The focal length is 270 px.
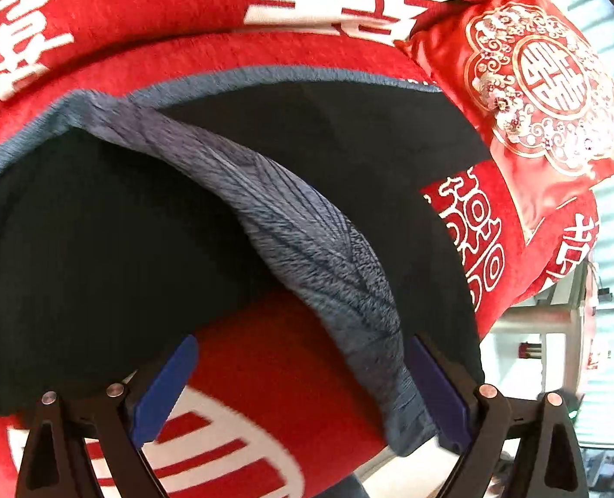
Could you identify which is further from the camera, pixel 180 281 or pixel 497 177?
pixel 497 177

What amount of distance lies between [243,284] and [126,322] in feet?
0.26

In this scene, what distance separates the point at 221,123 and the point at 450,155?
240 millimetres

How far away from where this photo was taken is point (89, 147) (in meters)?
0.14

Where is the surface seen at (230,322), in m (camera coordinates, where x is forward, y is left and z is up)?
(0.153, 0.046, -0.044)

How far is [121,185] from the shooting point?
143 mm

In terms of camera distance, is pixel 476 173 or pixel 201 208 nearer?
pixel 201 208

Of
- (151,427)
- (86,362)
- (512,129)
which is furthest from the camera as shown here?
(512,129)

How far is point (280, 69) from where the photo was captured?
20.1cm

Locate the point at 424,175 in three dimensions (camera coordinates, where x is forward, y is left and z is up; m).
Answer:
(0.234, -0.113, 0.071)

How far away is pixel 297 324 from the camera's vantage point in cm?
16.6

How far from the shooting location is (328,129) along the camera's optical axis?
213 millimetres

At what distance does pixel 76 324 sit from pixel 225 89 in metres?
0.20

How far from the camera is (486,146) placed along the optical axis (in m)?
0.29

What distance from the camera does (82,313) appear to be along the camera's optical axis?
0.385 ft

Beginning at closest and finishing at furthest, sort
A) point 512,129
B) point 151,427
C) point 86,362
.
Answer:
point 151,427 < point 86,362 < point 512,129

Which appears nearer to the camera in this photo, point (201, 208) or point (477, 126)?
point (201, 208)

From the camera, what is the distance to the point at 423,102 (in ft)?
0.90

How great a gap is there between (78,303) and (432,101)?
1.351ft

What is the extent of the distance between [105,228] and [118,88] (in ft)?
0.51

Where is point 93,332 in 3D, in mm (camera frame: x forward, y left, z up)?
(118, 129, -49)

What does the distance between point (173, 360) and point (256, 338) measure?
7.4cm

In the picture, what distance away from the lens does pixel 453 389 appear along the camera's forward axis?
6.8 cm
